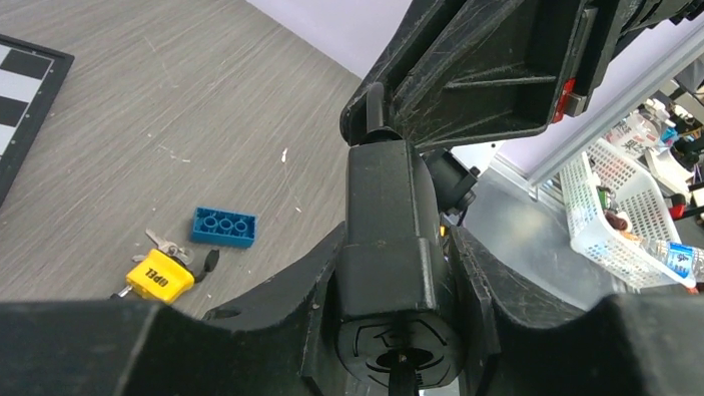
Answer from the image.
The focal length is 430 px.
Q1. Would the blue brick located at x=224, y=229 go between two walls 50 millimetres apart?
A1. Yes.

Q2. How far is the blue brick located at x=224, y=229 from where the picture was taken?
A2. 46.4 centimetres.

